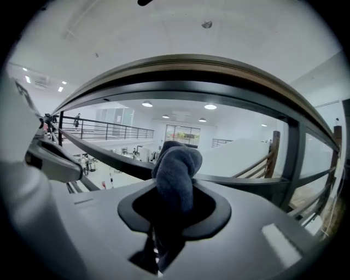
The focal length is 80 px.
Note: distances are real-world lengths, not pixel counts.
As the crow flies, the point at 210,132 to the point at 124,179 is 7.40 m.
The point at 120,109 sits 5.52 m from the camera.
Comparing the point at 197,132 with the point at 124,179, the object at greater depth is the point at 197,132.
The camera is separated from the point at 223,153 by 1.53 m.
